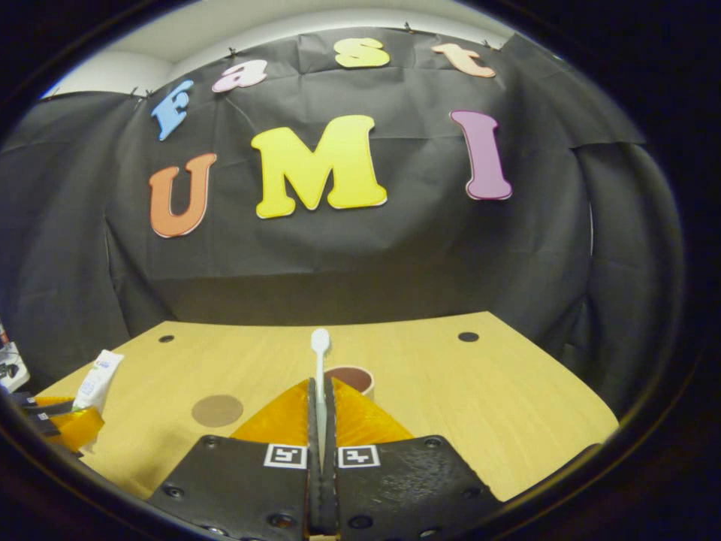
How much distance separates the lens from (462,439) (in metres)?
0.228

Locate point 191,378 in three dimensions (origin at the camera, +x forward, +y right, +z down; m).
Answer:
(0.365, -0.347, 0.260)

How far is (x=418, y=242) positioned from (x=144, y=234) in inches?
36.93

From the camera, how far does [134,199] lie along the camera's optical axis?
1.936ft

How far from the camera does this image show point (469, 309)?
65.3 centimetres

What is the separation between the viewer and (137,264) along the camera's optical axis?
1.994 feet

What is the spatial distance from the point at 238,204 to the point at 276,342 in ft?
1.483

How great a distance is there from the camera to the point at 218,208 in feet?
1.999

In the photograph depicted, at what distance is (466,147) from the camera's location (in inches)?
20.87

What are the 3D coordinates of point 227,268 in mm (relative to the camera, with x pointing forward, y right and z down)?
(621, -383, -8)

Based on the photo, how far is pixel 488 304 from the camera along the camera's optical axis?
25.34 inches

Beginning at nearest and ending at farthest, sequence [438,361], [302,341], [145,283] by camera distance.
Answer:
[438,361]
[302,341]
[145,283]

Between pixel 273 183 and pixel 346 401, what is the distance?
64.6cm

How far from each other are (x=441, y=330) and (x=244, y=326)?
56.6cm

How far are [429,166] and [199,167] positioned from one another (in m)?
0.711

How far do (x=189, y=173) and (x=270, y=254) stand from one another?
1.501 ft

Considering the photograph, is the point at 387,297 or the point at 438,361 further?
the point at 387,297

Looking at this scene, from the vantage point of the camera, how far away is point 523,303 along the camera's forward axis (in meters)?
0.625

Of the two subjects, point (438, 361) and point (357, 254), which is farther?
point (357, 254)

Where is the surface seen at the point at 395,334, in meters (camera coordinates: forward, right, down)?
(0.585, 0.091, 0.182)

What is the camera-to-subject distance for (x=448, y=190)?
1.859 feet

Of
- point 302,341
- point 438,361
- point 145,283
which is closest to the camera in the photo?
point 438,361
